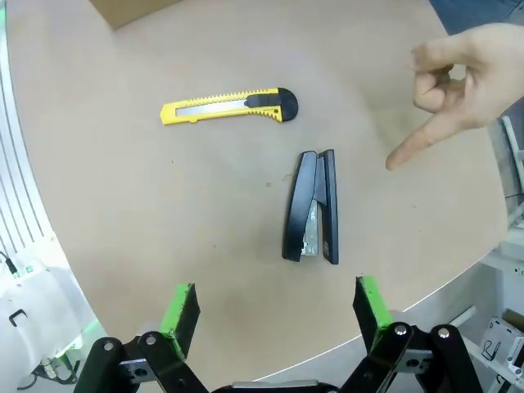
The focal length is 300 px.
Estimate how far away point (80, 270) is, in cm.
30.8
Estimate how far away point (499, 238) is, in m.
0.357
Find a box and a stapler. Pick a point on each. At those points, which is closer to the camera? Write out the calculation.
Box: at (119, 12), depth: about 25.7 cm
Stapler: at (315, 179), depth: about 29.6 cm
Depths: 25.7 < 29.6
Answer: box
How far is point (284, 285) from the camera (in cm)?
32.9
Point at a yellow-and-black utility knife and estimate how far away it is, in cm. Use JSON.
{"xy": [277, 104], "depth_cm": 30.1}
